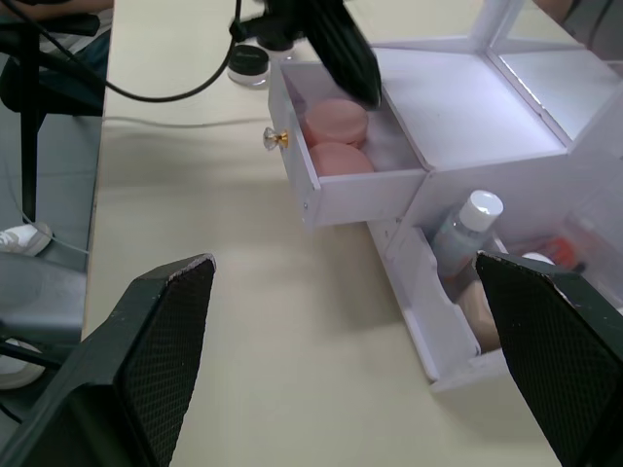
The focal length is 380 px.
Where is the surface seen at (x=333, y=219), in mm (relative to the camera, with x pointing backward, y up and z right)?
(-272, 8, 15)

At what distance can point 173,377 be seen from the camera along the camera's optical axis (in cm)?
7.3

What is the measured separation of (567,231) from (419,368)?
19.2 cm

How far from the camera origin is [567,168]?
0.950ft

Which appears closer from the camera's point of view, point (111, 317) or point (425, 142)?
point (111, 317)

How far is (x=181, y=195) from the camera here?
1.279ft

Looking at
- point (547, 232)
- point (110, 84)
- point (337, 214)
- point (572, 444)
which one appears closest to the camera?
point (572, 444)

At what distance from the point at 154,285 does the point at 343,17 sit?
0.233m

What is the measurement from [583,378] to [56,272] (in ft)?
1.739

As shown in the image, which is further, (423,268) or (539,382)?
(423,268)

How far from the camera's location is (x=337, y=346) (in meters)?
0.320

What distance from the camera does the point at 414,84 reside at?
1.053ft

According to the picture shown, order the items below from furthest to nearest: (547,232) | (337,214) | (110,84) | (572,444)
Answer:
(110,84)
(547,232)
(337,214)
(572,444)

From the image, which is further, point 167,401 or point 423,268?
point 423,268

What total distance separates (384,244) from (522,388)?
25.0cm

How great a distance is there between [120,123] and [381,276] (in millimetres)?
337

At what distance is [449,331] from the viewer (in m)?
0.267

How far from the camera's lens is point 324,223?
0.273 m

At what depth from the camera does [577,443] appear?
65 millimetres

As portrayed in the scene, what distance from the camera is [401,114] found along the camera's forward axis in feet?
0.947

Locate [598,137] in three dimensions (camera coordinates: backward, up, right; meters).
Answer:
(-0.268, 0.066, 0.203)

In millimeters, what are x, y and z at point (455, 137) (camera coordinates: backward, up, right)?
(-283, 69, 106)

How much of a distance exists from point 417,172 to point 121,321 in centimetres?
22.6
